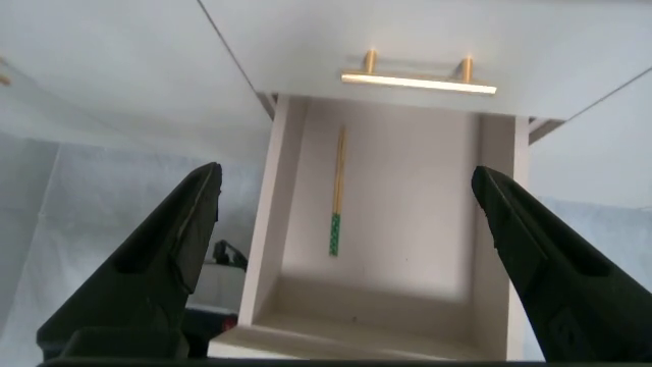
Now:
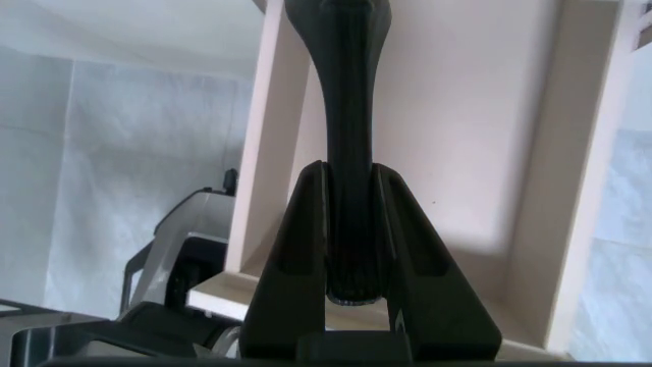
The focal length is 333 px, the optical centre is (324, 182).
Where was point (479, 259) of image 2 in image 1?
[447, 306]
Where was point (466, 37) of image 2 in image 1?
[419, 132]
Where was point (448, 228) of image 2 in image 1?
[422, 281]
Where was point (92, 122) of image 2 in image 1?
[71, 200]
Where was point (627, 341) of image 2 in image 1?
out of view
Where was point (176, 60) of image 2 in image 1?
[174, 145]
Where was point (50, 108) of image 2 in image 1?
[31, 187]
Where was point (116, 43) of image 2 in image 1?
[123, 131]
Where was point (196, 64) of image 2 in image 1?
[191, 148]
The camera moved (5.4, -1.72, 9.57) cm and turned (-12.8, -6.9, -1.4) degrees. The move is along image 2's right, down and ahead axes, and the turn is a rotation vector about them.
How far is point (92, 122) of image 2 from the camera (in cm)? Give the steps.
Same point in image 1: (71, 200)
Lens distortion: small
Corrected for the turn = (71, 200) rotated by (12.8, 6.9, 1.4) degrees = (127, 121)
Shift in x = 127 − 92 = 35 px
Pixels from centre = 127 − 324 = -197 px
Depth = (focal length × move right − pixels from centre × move ahead) / shift = (333 × 5.4 − (-197) × 9.57) / 35 = (1798.2 − (-1885.29)) / 35 = 3683.49 / 35 = 105.2 cm
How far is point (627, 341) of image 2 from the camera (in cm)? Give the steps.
Same point in image 1: out of view, so can't triangulate
Estimated depth ≈ 78.0 cm
